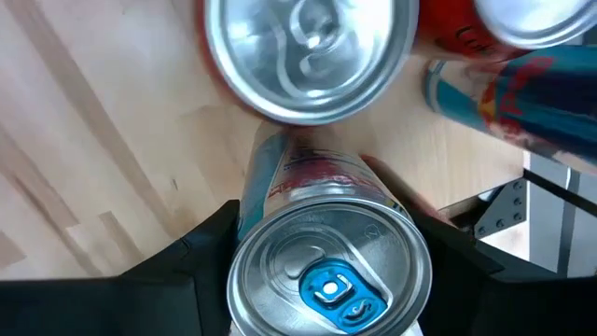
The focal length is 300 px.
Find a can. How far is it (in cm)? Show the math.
Position in the image: (330, 276)
Opposite edges: (239, 228), (423, 239)
Apparent span = √((423 − 239)² + (239 − 228)²) = 184 px
Physical span ≈ 4.5 cm
Distance = focal length × physical span ÷ apparent span = 300 × 4.5 ÷ 184 = 7.3 cm
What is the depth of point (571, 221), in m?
1.598
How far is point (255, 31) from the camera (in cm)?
7.8
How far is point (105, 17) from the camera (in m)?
0.210
